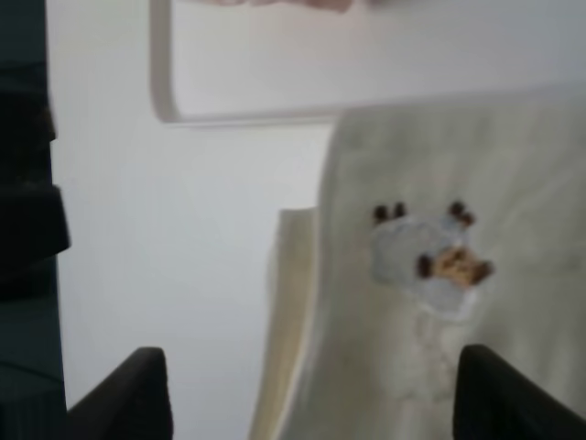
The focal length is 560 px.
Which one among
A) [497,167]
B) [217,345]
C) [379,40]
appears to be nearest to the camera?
[497,167]

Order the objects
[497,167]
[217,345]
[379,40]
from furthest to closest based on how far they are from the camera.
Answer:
[217,345] > [379,40] > [497,167]

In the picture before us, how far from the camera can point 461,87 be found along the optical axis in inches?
7.90

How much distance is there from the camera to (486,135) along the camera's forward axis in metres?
0.16

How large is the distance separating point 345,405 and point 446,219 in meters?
0.07

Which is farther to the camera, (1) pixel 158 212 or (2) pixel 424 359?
(1) pixel 158 212

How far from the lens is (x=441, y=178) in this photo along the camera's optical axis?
168 millimetres

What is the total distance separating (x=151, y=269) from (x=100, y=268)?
81mm

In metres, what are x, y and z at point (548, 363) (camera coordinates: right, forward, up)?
(0.066, 0.148, -0.037)

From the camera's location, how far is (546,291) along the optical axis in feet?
0.48

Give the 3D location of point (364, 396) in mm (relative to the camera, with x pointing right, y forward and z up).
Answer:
(23, 184, -57)

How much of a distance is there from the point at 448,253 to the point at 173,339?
298mm

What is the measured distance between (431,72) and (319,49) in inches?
2.84

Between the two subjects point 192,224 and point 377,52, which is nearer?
point 377,52

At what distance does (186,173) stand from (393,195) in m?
0.24

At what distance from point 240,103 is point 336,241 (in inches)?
6.59

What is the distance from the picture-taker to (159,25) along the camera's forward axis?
0.40 m

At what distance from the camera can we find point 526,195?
151 millimetres

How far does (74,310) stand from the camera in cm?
51.8

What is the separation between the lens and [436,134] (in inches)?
6.71

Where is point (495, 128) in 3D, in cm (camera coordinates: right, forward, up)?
(5.7, 15.8, 2.6)

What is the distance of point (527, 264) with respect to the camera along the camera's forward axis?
0.491 ft

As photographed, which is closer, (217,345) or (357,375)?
(357,375)
